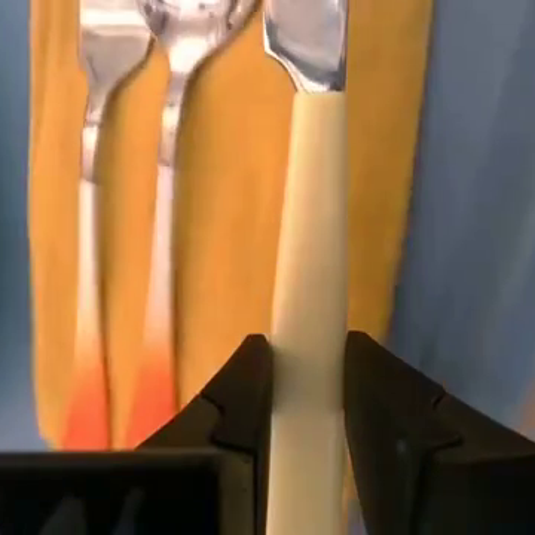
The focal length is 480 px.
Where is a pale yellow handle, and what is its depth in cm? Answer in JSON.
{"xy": [309, 297], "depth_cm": 9.7}
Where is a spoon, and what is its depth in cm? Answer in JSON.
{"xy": [195, 24], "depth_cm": 12.7}
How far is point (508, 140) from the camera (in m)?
0.102
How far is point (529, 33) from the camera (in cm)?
9.7
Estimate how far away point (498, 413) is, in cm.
11.2
